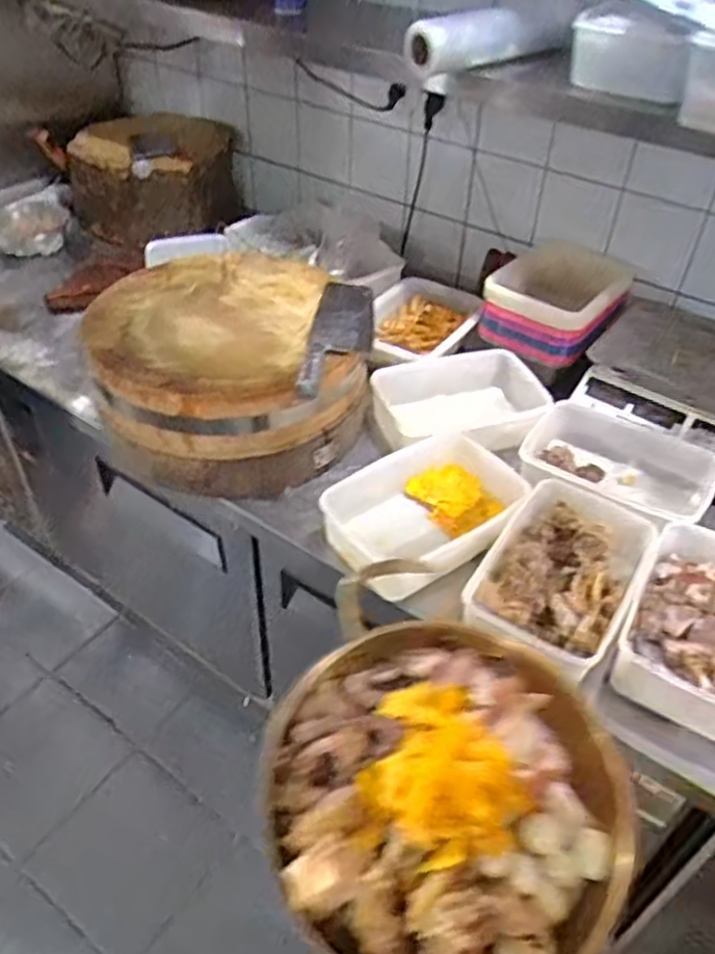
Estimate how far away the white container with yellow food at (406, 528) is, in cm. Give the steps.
Endpoints: (340, 560), (506, 463)
True size: about 26.4 cm
Apparent size = sqrt((506 - 340)^2 + (560 - 463)^2) = 192 px
Focal length: about 730 px
Distance = focal length * true size / apparent size = 730 * 26.4 / 192 = 100.4 cm
